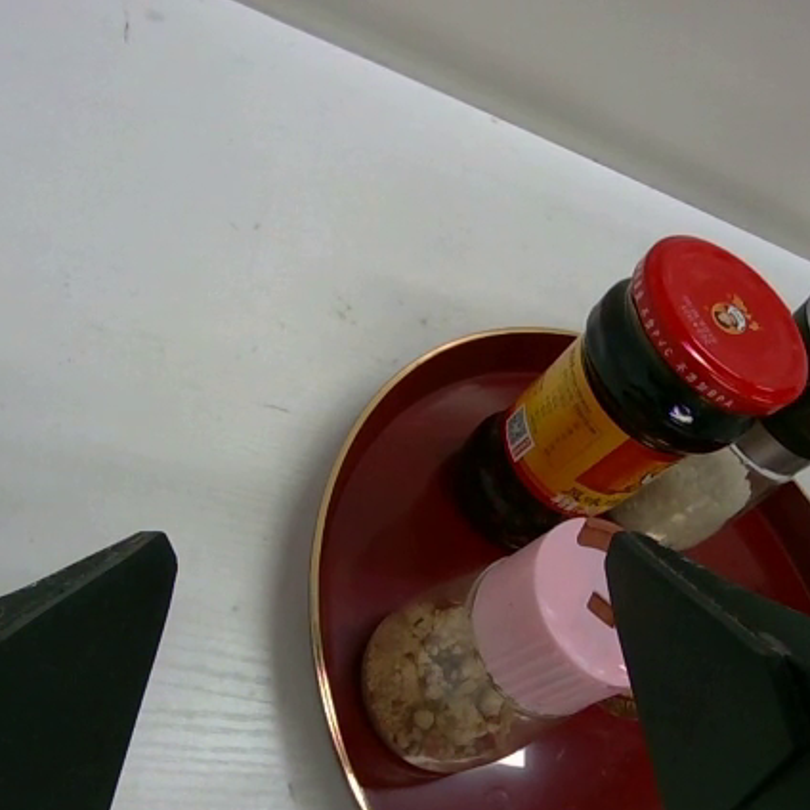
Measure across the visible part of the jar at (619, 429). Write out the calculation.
Real size ~ 13.7 cm
Opposite edges: (507, 545), (763, 281)
Size in the image = sqrt((763 - 507)**2 + (545 - 281)**2) = 368 px
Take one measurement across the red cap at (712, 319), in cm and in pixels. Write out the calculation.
Real size ~ 6.3 cm
Opposite edges: (646, 253), (792, 399)
Size in the image = sqrt((792 - 646)**2 + (399 - 253)**2) = 206 px
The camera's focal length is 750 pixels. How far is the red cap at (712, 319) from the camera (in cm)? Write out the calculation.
Depth = focal length * real size / size in the image = 750 * 6.3 / 206 = 22.9 cm
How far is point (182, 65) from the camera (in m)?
0.39
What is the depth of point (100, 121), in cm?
34.5
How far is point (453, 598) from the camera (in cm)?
24.9
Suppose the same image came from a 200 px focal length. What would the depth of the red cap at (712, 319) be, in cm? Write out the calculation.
Depth = focal length * real size / size in the image = 200 * 6.3 / 206 = 6.1 cm
